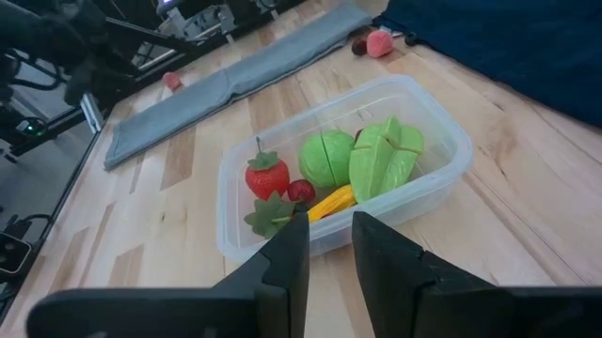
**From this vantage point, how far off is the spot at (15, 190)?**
577 mm

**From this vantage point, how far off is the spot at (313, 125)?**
266 mm

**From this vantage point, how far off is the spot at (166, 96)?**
589 mm

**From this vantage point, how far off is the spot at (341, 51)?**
428 mm

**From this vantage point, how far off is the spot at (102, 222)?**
380 mm

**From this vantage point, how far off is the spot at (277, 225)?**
228 mm

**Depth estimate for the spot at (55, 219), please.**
440 mm

